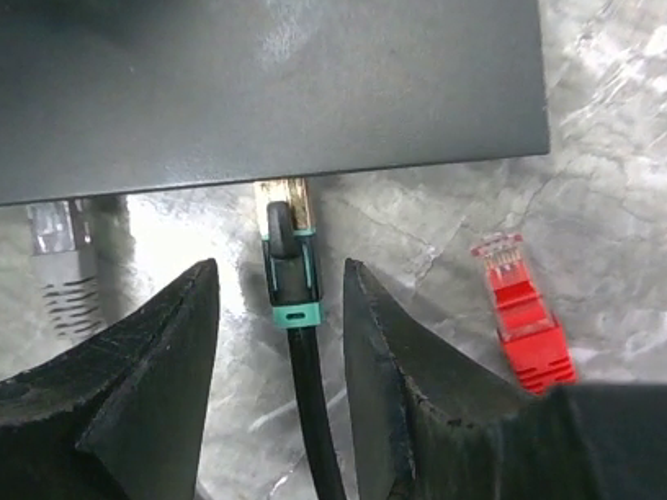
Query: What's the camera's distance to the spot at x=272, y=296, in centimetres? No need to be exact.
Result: The depth is 15cm.
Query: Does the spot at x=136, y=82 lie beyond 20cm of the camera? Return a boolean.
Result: False
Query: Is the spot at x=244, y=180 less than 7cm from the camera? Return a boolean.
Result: False
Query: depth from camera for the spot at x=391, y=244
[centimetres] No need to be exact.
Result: Maybe 16cm.
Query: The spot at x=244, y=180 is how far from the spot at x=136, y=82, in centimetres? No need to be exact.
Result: Approximately 3cm.
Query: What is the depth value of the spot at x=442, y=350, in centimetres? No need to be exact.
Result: It's 10cm away.
